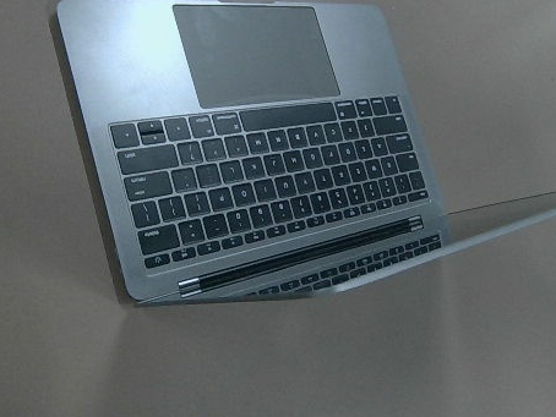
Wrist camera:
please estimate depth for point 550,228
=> I'd estimate 62 centimetres.
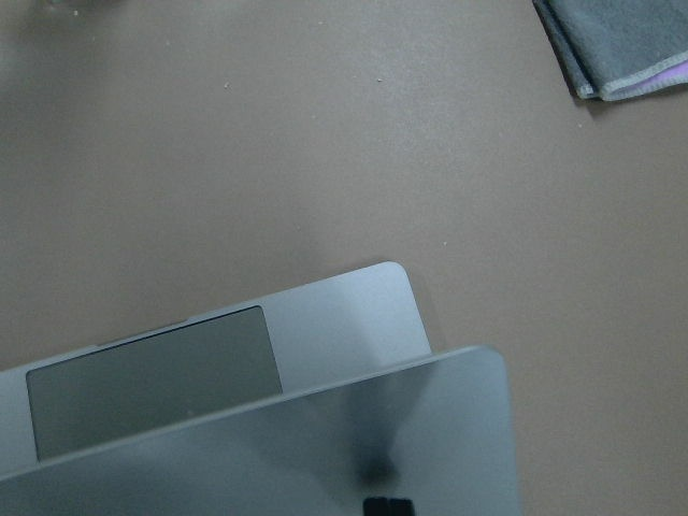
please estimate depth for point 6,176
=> I'd estimate 31 centimetres.
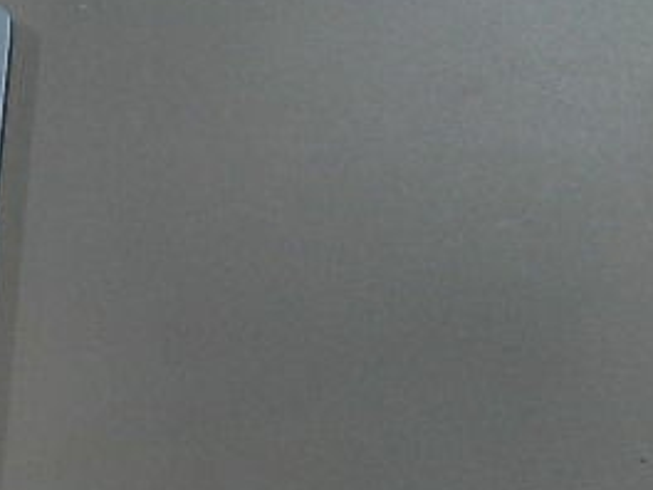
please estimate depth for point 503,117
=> I'd estimate 46 centimetres.
